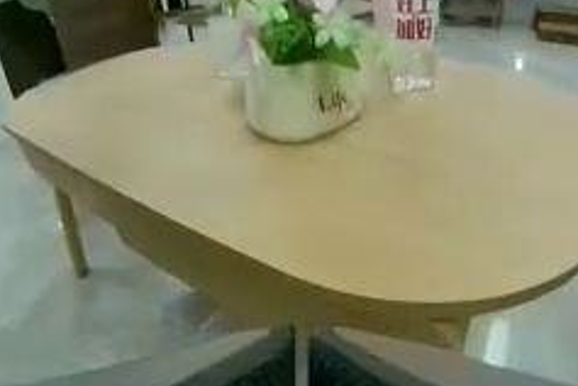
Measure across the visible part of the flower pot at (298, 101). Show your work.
True size ~ 12.2 cm
Edges: (245, 101), (362, 101)
Size in the image = 362 - 245 = 117 px
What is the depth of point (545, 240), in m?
0.214
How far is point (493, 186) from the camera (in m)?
0.271
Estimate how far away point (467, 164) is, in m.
0.304
